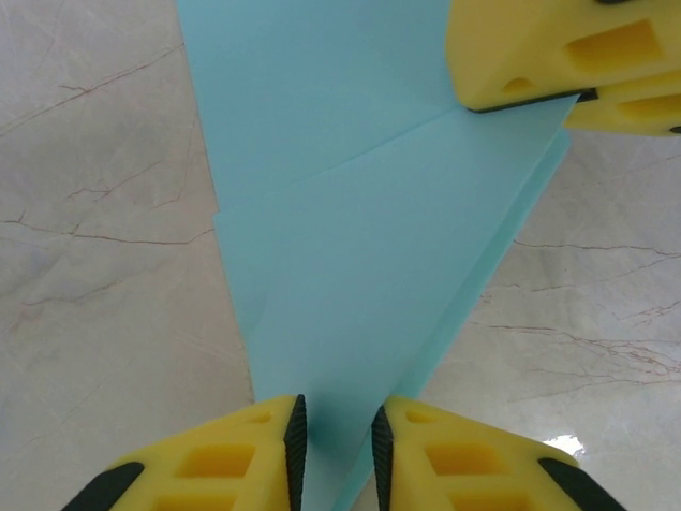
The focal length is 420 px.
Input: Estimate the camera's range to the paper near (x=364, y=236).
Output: 10.9 cm, roughly.
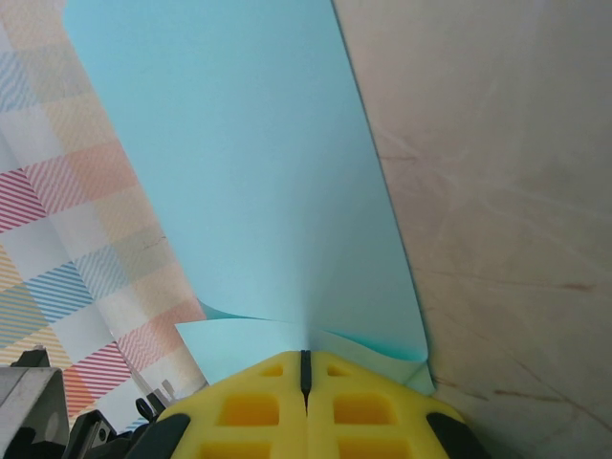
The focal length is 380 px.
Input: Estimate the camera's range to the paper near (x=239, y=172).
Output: 8.2 cm, roughly.
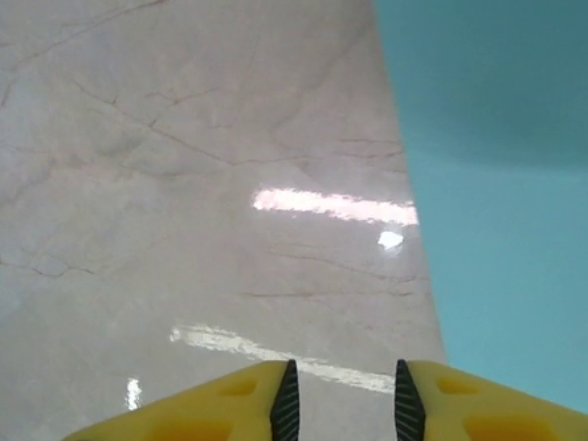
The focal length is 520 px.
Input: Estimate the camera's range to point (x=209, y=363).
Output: 21.4 cm, roughly.
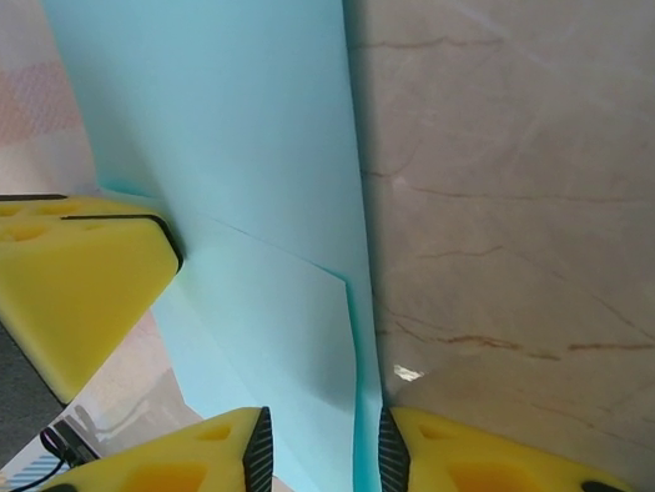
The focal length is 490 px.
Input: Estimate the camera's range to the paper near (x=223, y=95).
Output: 8.3 cm, roughly.
